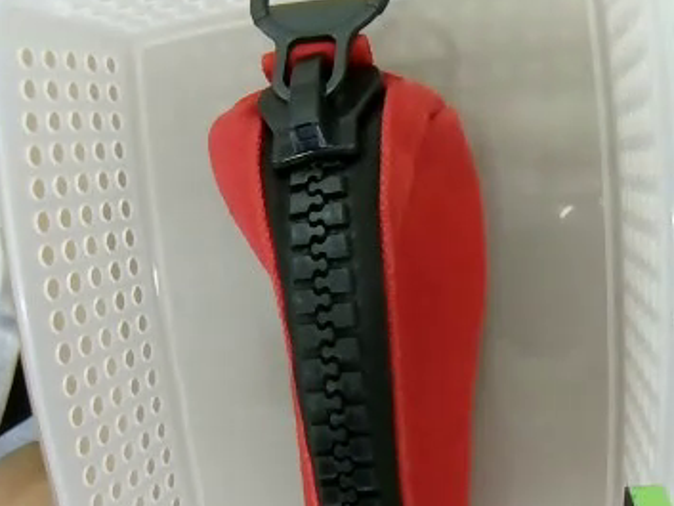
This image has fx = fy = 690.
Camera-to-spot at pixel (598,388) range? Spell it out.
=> twenty-four centimetres
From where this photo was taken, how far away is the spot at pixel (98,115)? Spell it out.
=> twenty-six centimetres
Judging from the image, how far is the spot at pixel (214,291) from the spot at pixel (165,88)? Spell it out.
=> nine centimetres
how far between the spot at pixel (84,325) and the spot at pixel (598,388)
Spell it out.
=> nineteen centimetres
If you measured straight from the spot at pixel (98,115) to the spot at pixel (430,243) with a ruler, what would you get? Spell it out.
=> fourteen centimetres
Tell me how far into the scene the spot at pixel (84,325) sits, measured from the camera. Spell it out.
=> twenty-five centimetres
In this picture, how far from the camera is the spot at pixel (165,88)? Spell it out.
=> twenty-seven centimetres
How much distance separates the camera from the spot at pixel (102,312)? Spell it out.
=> twenty-six centimetres
